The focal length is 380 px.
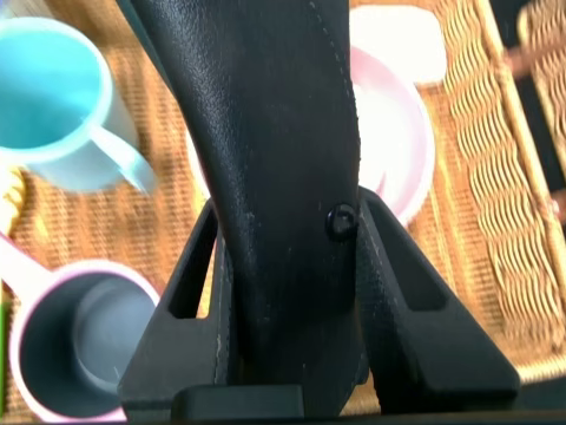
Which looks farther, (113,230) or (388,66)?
(113,230)

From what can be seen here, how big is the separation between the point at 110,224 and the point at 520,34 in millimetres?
406

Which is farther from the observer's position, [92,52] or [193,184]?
[193,184]

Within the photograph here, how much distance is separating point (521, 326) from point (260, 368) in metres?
0.257

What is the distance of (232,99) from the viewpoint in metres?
0.080

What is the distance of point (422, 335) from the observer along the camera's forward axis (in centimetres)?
7.5

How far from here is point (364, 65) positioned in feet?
0.837

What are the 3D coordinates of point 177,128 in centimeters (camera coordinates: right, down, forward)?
(-8.5, -6.7, 29.9)

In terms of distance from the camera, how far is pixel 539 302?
0.270 metres

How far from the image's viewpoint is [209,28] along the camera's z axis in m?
0.076

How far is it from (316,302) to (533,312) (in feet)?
0.799

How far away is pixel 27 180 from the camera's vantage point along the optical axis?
272 millimetres

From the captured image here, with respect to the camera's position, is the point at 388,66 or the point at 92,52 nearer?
the point at 92,52

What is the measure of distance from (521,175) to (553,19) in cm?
17.7

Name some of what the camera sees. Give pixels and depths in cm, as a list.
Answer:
- blue cup (31,100): 23.7 cm

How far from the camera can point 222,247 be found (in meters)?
0.096

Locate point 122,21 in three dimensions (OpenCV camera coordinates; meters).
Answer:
(-0.127, -0.150, 0.290)

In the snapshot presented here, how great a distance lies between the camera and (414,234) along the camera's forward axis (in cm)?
31.0
